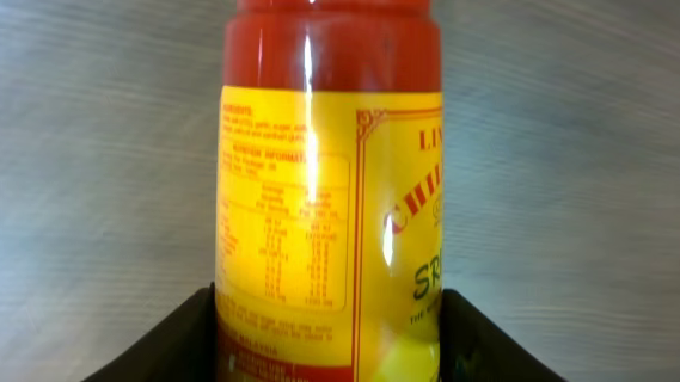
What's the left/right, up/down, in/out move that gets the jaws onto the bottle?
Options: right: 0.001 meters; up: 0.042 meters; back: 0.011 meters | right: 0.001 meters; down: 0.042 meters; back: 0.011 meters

right: 0.001 meters; up: 0.042 meters; back: 0.011 meters

